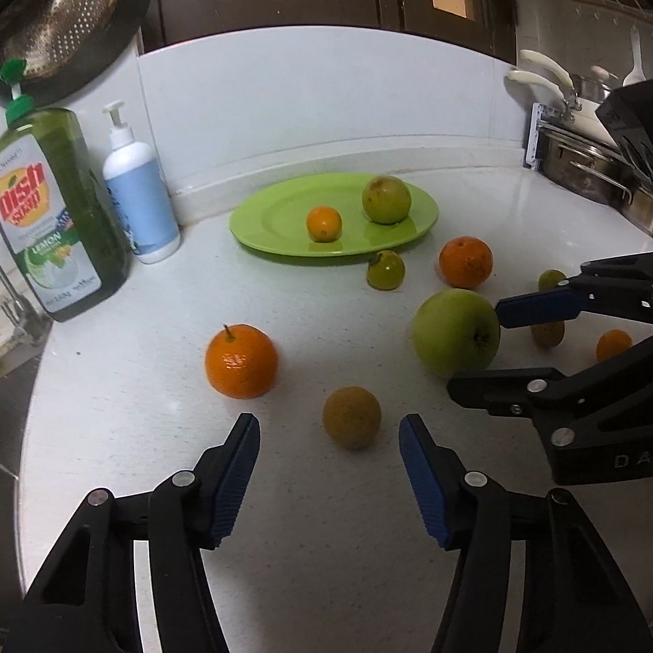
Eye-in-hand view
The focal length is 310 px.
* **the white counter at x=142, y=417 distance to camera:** 6.4 in.
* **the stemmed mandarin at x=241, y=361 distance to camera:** 5.9 in.
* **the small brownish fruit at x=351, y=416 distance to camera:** 5.2 in.
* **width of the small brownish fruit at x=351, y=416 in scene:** 1.1 in.
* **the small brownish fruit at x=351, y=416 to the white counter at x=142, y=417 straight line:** 5.1 in.
